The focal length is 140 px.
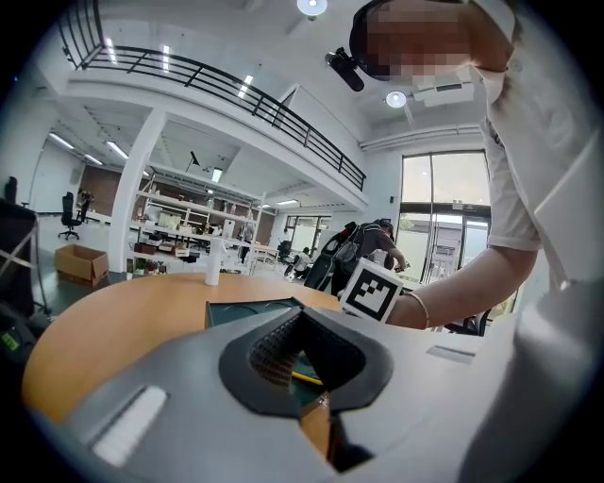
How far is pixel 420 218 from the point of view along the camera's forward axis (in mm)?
3260

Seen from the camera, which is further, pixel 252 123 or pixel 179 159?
pixel 179 159

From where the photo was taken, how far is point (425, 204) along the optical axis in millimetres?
3138

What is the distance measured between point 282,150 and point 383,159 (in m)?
3.72

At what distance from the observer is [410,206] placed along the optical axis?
136.04 inches

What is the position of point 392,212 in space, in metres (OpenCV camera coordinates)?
(2.620, -0.782, 3.694)

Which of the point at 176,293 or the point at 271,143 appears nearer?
the point at 176,293

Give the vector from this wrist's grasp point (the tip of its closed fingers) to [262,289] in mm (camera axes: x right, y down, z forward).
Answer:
(-191, 180, 528)

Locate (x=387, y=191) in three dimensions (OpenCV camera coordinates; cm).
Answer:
(263.2, -149.8, 387.3)

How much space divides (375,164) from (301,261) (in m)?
4.17

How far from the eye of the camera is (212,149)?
8.451ft

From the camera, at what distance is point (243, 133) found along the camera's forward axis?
1.85m

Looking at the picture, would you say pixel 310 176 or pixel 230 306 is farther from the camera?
pixel 310 176

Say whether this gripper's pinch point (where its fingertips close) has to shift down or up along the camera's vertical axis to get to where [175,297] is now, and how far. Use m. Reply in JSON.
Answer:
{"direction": "down", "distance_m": 0.126}

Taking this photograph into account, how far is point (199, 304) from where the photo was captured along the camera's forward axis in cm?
35.8

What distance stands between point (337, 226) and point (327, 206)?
91.4 cm

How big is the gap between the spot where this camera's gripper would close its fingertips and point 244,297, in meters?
0.47

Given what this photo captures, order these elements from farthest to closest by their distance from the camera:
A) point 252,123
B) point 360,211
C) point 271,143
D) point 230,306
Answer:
point 360,211, point 271,143, point 252,123, point 230,306

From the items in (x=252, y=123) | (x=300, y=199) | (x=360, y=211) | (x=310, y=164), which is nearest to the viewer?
(x=252, y=123)

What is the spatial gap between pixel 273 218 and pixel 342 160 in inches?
164.55

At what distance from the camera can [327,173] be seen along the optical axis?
3.02m

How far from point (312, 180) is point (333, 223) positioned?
258.5cm

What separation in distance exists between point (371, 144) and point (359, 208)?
2.33 m

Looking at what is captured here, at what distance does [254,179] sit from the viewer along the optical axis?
13.169 ft

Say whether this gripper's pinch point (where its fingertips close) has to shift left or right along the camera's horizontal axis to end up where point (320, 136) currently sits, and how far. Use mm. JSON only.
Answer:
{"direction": "right", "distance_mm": 445}

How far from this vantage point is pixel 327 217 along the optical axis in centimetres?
583.7

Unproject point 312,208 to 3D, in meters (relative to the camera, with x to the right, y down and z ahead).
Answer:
(0.467, -1.333, 5.886)
